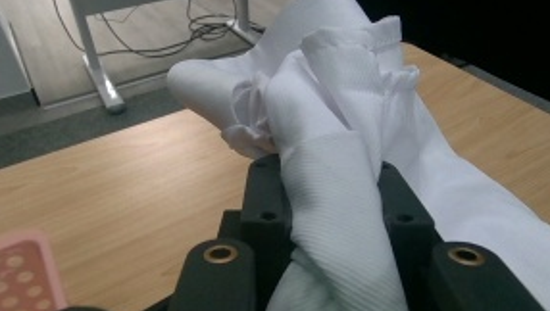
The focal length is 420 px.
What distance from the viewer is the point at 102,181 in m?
0.417

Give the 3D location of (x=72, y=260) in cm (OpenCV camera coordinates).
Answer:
(-16.8, 8.7, 34.4)

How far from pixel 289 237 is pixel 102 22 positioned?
8.369ft

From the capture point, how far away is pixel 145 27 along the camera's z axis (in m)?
2.280

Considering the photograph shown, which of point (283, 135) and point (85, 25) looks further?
point (85, 25)

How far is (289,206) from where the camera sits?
87 mm

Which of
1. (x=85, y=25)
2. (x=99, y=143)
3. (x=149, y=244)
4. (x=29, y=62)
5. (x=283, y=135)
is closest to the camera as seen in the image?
(x=283, y=135)

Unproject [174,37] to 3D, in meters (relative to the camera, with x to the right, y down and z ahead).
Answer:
(-0.525, -0.616, 2.183)

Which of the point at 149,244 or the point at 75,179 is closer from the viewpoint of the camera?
the point at 149,244

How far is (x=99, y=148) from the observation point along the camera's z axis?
45.6 cm

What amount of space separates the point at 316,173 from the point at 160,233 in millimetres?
307

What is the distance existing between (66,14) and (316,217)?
9.059ft

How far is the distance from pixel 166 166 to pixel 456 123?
33.6 centimetres

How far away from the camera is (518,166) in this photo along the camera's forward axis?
0.430m

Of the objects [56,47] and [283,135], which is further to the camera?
[56,47]

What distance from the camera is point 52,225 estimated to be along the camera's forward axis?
372 mm

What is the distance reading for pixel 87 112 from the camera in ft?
5.447

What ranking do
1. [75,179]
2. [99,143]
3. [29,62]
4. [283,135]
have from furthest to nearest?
[29,62], [99,143], [75,179], [283,135]

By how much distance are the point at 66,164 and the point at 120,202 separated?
0.298 feet

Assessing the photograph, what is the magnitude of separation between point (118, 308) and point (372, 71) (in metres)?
0.284

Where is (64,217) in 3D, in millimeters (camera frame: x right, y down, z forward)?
(-192, 57, 380)

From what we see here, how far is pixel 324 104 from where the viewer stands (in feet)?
0.328

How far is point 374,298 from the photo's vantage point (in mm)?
70
